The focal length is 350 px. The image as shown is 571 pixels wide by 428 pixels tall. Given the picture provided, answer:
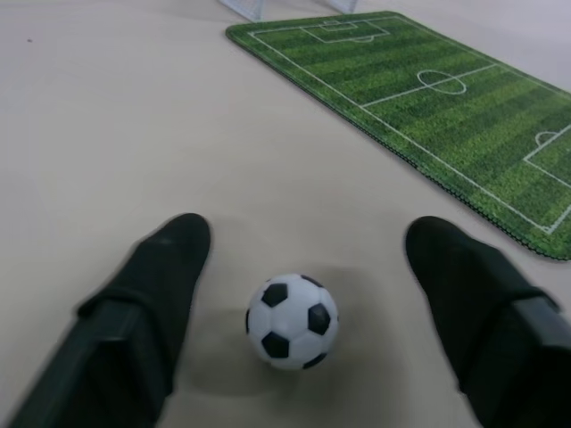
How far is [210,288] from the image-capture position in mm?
98

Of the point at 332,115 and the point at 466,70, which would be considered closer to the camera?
the point at 332,115

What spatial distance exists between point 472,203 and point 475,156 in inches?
1.46

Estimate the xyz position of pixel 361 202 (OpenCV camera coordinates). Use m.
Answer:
(0.028, -0.005, 0.131)

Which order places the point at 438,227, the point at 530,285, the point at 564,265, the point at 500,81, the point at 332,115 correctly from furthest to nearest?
1. the point at 500,81
2. the point at 332,115
3. the point at 564,265
4. the point at 438,227
5. the point at 530,285

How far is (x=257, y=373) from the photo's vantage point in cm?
8.5

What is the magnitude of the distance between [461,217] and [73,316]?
0.13 metres

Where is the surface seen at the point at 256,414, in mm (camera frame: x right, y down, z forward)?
(-7, 45, 79)

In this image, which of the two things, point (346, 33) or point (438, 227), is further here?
point (346, 33)

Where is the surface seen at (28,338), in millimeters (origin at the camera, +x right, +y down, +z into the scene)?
(-60, 29, 81)

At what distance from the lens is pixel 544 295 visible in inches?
2.65

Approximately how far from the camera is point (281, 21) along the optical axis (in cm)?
25.7

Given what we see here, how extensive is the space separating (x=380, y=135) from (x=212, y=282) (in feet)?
0.36

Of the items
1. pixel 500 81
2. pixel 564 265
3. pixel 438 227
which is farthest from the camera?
pixel 500 81

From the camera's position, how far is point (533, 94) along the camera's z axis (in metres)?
0.23

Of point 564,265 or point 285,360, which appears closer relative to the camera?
point 285,360

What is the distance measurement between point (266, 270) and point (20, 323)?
6.3 centimetres

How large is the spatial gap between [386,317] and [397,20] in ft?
0.96

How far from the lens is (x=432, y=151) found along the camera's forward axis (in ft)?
0.53

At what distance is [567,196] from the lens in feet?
0.50

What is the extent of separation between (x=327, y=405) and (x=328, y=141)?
108 millimetres

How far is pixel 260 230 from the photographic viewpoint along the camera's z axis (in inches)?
4.54

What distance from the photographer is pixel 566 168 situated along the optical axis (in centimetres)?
16.9
